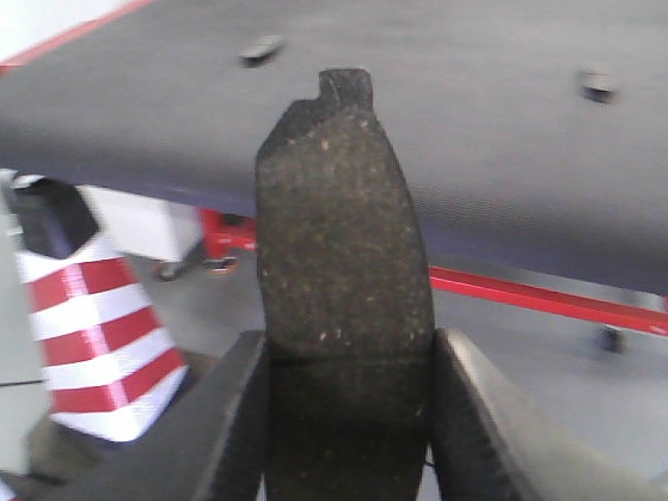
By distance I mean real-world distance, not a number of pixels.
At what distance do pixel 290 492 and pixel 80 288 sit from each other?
105.6 centimetres

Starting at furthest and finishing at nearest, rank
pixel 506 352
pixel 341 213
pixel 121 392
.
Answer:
pixel 506 352
pixel 121 392
pixel 341 213

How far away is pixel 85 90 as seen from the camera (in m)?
0.876

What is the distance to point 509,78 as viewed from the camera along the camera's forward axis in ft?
2.737

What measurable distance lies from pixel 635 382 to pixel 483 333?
0.397 metres

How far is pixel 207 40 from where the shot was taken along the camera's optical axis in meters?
1.003

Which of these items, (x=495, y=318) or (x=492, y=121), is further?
(x=495, y=318)

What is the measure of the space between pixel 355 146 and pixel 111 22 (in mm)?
1153

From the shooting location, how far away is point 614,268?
0.582 metres

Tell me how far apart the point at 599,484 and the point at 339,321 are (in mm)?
59

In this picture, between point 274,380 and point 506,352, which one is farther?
point 506,352

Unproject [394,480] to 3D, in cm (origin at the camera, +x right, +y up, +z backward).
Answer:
(1.3, -4.8, -12.6)

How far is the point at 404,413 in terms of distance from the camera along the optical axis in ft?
0.400

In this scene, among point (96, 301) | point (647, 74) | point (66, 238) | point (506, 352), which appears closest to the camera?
point (647, 74)

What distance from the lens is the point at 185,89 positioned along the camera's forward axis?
2.815 ft

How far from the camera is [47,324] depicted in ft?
3.813

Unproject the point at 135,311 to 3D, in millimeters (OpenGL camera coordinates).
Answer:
(-400, -123, -1213)

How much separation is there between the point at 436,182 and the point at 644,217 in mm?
211

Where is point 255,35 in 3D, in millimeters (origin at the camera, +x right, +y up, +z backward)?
(-136, 373, -1012)

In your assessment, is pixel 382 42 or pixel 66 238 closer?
pixel 382 42

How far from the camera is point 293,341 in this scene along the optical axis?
0.120 metres

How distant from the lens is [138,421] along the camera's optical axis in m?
1.267

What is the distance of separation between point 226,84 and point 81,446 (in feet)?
2.963
